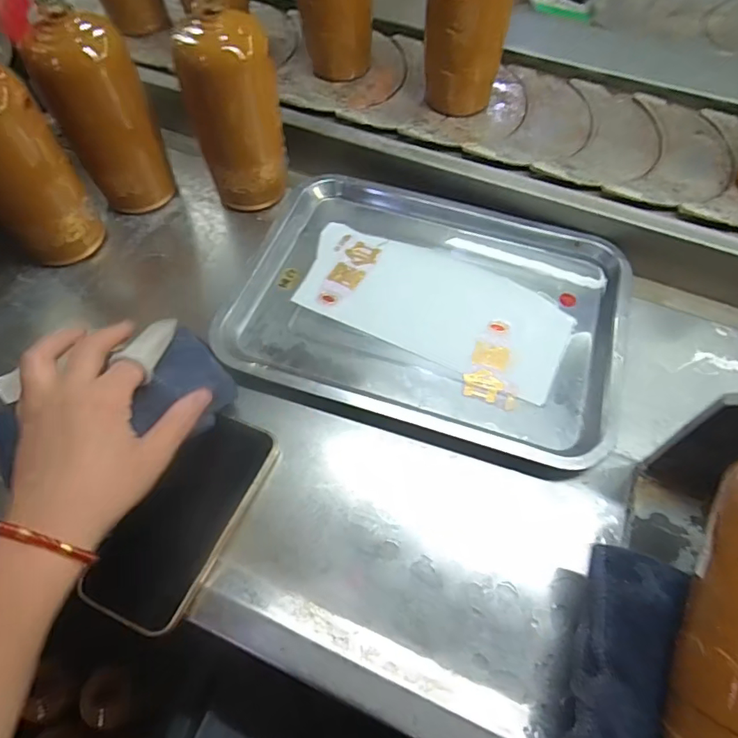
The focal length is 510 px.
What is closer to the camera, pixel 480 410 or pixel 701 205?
pixel 480 410

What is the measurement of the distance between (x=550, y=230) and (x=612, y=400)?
200 millimetres

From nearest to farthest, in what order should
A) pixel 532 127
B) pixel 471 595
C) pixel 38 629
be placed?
pixel 38 629, pixel 471 595, pixel 532 127

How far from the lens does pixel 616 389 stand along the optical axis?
1.395 ft

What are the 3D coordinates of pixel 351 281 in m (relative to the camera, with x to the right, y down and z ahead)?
(-0.017, -0.086, 0.502)

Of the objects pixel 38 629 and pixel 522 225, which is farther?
pixel 522 225

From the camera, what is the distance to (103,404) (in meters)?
0.322

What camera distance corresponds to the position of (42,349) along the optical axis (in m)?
0.343

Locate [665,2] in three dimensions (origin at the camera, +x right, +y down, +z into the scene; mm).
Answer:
(404, -498, 699)

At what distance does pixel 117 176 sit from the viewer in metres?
0.519

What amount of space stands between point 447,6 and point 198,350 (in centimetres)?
40.7

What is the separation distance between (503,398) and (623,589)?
17.1 centimetres

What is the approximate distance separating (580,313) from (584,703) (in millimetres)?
321

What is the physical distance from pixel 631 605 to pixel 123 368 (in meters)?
0.357

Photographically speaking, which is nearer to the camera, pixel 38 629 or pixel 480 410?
pixel 38 629

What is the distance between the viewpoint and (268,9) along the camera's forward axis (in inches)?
27.69

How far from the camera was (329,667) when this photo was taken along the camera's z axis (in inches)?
12.96

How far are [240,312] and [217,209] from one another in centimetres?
16.3

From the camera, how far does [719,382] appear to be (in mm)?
447

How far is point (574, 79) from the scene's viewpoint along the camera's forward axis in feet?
2.015

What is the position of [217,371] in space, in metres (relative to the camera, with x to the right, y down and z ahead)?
(-0.123, 0.002, 0.413)

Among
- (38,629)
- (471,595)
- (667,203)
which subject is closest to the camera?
(38,629)

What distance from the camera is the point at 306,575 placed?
0.363 metres
